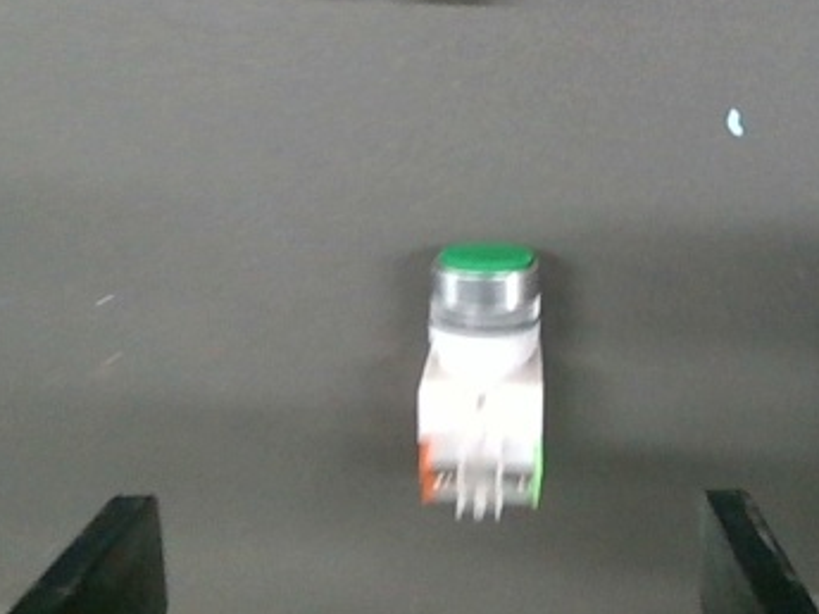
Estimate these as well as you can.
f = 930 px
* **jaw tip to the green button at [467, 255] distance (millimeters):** 84
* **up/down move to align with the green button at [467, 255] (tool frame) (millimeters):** 43 up
